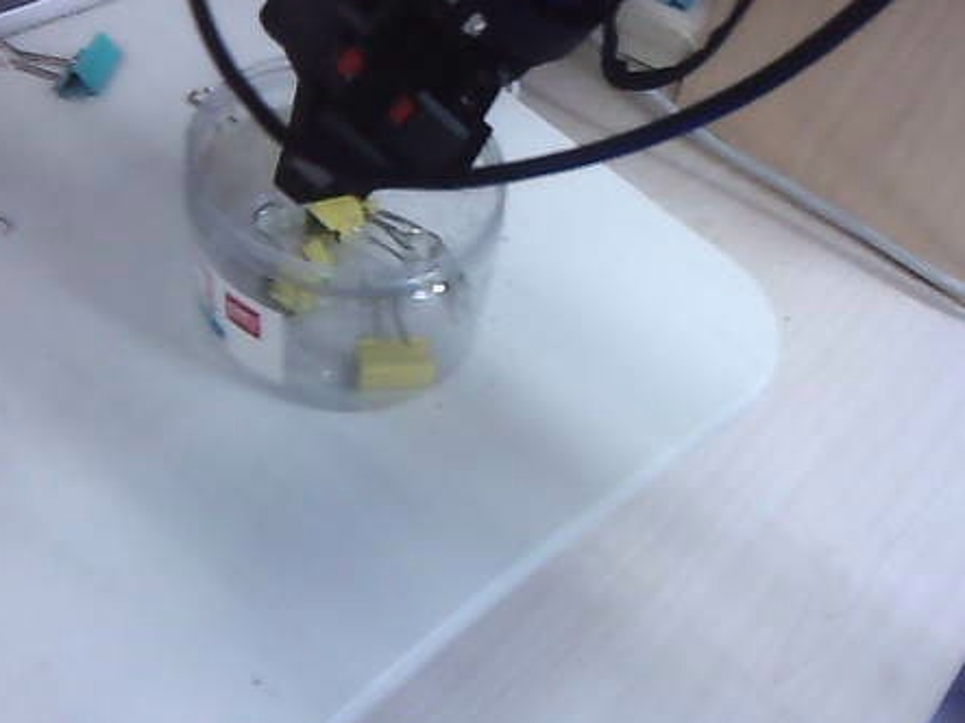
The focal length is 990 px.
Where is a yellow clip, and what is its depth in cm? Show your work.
Location: (388, 364)
Opposite edges: (358, 364), (436, 364)
Apparent size = 436 - 358 = 78 px
Real size ≈ 2.7 cm
Distance from the camera = focal length * real size / apparent size = 990 * 2.7 / 78 = 34.3 cm
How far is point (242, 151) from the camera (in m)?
0.31
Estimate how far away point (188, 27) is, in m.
0.42
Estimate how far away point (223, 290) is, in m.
0.31
